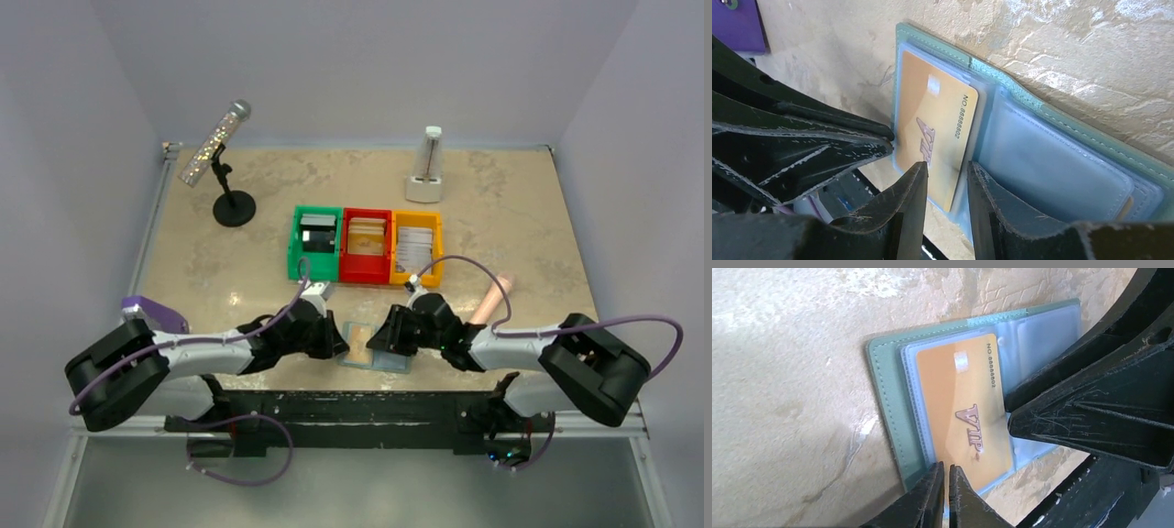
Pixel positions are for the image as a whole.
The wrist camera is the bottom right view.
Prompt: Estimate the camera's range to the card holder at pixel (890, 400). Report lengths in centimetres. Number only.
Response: 14.0

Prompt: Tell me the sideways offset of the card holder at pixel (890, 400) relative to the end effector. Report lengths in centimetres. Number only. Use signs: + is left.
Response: +2.5

